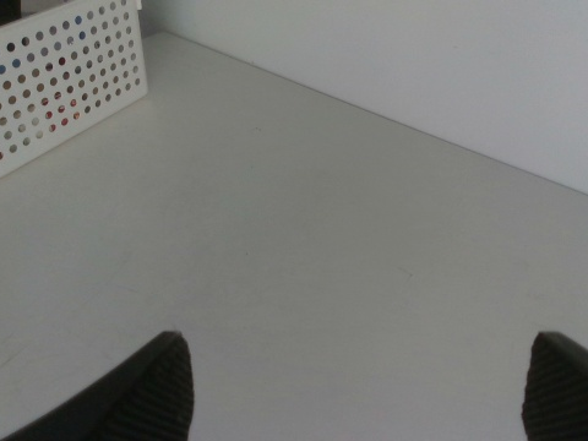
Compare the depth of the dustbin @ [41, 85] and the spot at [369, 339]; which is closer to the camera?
The spot at [369, 339].
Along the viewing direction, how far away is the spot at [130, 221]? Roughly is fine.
Around 22 inches.
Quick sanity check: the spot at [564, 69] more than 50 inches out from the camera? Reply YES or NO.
NO.
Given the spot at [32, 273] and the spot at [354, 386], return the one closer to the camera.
The spot at [354, 386].
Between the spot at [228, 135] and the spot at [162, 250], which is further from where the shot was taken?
The spot at [228, 135].
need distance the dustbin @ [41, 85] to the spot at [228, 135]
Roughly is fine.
Around 8 inches.
